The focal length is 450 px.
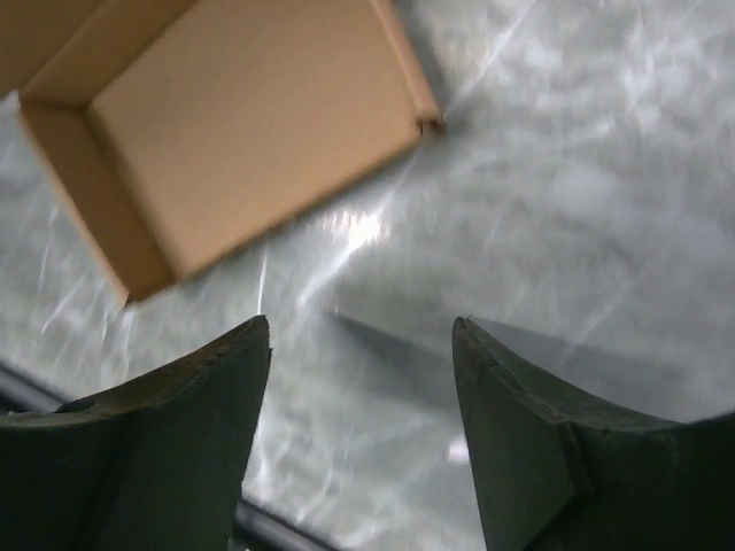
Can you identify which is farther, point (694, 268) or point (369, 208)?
point (369, 208)

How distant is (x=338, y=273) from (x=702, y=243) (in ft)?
0.368

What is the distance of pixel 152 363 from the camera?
208 mm

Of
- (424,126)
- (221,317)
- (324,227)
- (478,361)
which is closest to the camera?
(478,361)

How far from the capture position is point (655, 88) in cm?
11.9

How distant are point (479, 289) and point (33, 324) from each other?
0.226 m

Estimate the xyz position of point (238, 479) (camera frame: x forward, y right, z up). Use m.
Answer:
(0.118, -0.036, -0.054)

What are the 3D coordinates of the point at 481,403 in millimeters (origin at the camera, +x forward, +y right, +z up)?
(111, 26, -32)

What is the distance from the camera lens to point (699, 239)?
12.4 centimetres

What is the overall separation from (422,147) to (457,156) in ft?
0.039

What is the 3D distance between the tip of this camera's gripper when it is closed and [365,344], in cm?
2.0

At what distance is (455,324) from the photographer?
0.151 metres

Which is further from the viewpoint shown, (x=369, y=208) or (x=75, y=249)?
(x=75, y=249)

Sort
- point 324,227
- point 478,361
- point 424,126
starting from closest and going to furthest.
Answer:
1. point 478,361
2. point 424,126
3. point 324,227

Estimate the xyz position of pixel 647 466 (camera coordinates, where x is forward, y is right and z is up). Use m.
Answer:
(0.047, 0.028, -0.020)

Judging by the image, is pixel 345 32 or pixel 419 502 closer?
pixel 345 32

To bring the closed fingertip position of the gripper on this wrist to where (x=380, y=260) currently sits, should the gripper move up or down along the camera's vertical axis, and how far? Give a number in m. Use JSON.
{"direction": "up", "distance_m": 0.023}

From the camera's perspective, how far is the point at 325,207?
159mm

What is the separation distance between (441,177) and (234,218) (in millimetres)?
81

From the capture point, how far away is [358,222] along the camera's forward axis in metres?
0.157

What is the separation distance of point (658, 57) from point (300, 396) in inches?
6.45

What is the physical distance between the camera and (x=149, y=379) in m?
0.093

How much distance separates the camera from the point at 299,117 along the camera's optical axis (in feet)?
0.505

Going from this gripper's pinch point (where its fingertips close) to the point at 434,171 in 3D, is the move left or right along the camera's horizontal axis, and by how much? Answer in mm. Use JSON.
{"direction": "right", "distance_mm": 24}

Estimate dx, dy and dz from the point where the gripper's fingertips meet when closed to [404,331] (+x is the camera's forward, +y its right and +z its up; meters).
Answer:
(0.012, 0.016, -0.002)

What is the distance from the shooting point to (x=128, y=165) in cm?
18.2

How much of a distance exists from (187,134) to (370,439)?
137 mm
